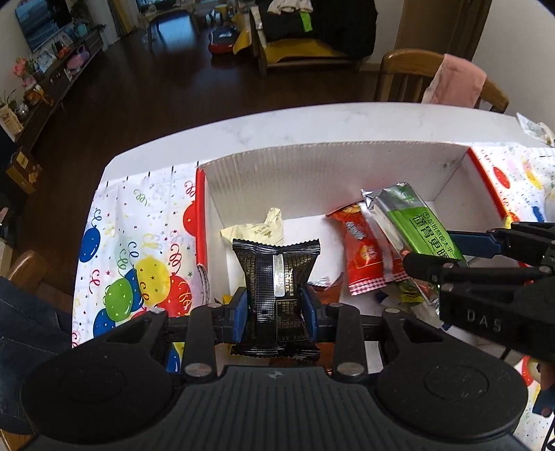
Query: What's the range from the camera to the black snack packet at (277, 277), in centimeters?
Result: It's roughly 14.7cm from the lens.
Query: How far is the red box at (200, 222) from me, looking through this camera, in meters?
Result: Looks like 0.184m.
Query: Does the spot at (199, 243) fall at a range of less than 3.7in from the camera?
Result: nope
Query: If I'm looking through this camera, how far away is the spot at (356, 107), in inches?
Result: Close to 15.6in.
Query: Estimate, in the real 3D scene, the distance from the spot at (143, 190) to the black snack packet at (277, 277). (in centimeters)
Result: approx 26.8cm
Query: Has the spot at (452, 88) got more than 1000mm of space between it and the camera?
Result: nope
